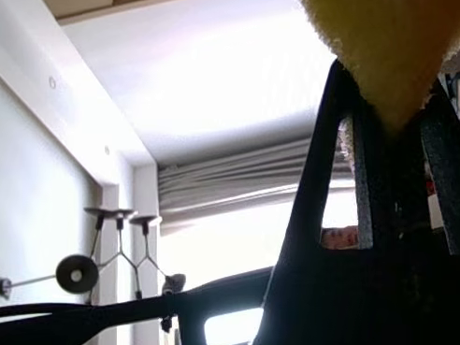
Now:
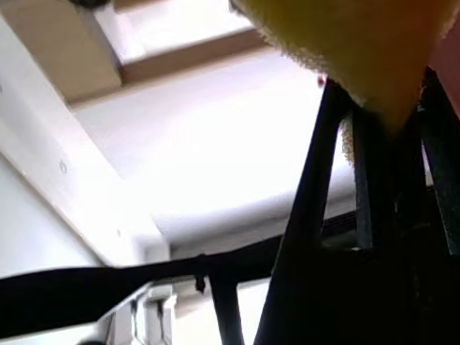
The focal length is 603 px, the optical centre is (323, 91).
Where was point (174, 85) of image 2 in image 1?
[167, 6]
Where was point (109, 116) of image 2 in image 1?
[101, 34]
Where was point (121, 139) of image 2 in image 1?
[113, 58]
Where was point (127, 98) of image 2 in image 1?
[120, 17]
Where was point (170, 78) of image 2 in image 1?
out of view
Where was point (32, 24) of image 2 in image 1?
out of view
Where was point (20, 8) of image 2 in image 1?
out of view
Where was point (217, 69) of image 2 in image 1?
out of view
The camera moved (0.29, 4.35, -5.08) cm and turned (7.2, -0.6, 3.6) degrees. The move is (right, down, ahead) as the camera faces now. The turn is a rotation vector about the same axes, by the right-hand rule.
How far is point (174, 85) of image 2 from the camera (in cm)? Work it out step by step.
Match in image 1: (167, 6)
Lens distortion: small
Corrected for the turn = (167, 6) rotated by (-7.2, 0.6, -3.6) degrees = (172, 92)
Parallax in y = 92 - 85 = 7 px, too small to triangulate
Estimated depth ~ 382.6 cm
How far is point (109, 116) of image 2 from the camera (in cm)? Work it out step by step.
Match in image 1: (101, 34)
Lens distortion: small
Corrected for the turn = (101, 34) rotated by (-7.2, 0.6, -3.6) degrees = (108, 124)
Parallax in y = 124 - 116 = 8 px, too small to triangulate
Estimated depth ~ 385.4 cm
